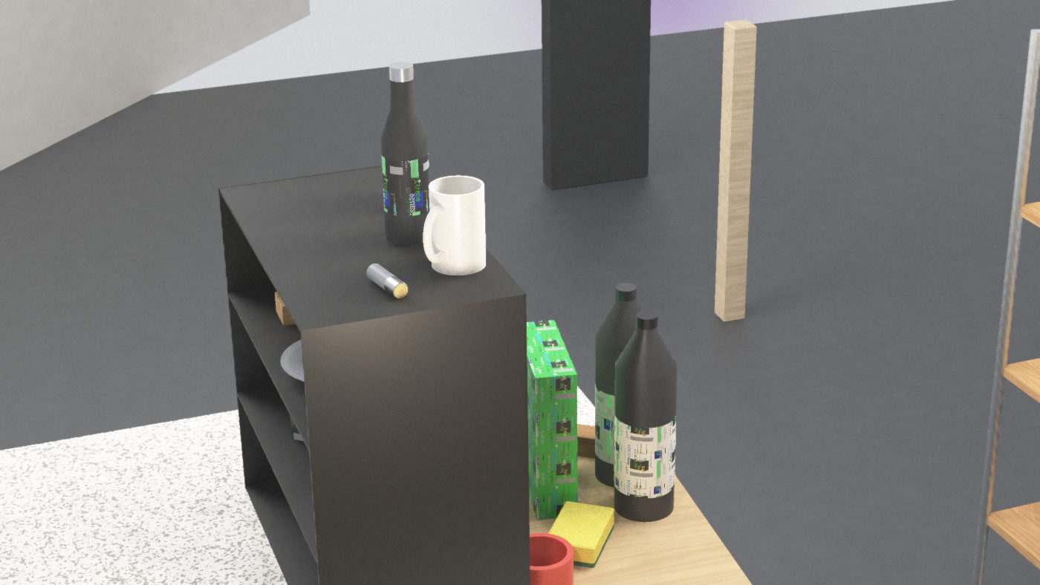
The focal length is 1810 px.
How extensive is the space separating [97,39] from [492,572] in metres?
4.603

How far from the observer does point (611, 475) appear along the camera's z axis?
2.709 m

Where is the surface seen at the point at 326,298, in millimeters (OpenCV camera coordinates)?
(-233, 8, 2186)

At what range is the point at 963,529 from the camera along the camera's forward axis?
4.002 m

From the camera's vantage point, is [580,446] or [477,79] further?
[477,79]

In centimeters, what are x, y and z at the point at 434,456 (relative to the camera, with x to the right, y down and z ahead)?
(-10.5, 20.3, 223.5)

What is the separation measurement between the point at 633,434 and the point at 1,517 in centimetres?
93.5

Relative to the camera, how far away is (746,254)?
4.912 m

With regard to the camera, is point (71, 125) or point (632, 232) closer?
point (632, 232)

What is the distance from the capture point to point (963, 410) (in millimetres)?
4499

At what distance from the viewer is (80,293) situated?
17.105 ft

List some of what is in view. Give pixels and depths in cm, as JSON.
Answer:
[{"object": "sponge", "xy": [585, 530], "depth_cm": 254.6}]

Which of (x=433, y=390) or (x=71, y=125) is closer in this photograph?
(x=433, y=390)

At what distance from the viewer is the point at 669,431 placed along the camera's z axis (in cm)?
258.1

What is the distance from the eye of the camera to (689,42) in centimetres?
737.2

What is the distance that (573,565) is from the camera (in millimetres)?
2526

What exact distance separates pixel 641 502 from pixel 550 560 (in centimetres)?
17.6

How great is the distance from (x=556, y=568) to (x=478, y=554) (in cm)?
16.1
